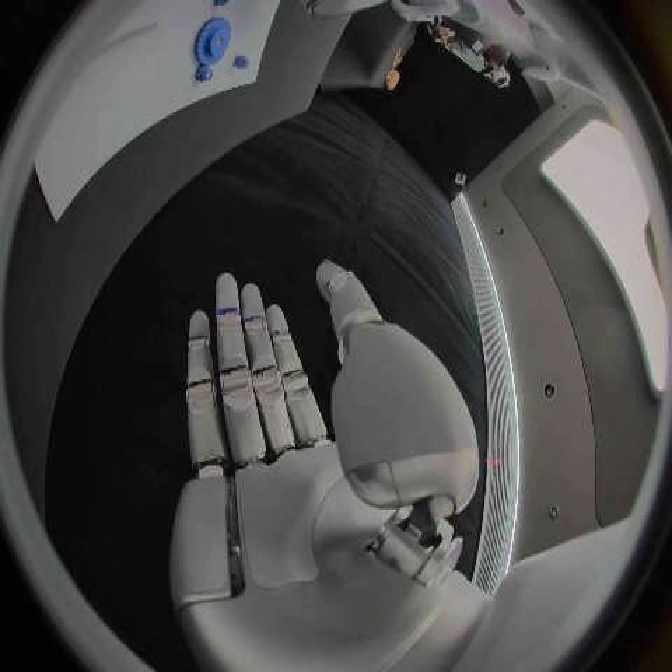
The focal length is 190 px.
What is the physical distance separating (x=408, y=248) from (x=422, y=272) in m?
0.155

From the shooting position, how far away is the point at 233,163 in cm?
69.2

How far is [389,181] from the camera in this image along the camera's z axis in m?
1.360

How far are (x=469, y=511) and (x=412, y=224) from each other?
1.567m

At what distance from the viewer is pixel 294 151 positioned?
0.906m

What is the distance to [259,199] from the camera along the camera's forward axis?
2.306 feet

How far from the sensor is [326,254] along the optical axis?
2.562ft

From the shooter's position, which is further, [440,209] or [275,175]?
[440,209]

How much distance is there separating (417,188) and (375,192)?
928 mm

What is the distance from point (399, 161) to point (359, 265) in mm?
1670

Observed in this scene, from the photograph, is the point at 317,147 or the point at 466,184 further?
the point at 466,184

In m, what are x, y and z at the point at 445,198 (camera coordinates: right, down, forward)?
(1.709, -1.655, 2.262)

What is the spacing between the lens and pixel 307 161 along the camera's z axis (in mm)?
926

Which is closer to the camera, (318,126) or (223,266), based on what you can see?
(223,266)

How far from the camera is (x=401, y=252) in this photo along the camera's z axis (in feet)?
3.517

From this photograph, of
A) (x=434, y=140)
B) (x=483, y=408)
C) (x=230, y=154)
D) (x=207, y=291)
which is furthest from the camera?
(x=434, y=140)

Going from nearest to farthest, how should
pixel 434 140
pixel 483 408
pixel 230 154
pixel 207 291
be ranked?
1. pixel 207 291
2. pixel 230 154
3. pixel 483 408
4. pixel 434 140

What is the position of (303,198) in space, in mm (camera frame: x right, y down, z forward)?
(-143, -532, 817)

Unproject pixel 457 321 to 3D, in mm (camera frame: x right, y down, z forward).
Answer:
(898, -79, 1186)

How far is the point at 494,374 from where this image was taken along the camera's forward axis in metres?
1.116

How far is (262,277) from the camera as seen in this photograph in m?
0.617

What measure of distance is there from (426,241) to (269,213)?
1198mm

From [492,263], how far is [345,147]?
64.31 inches
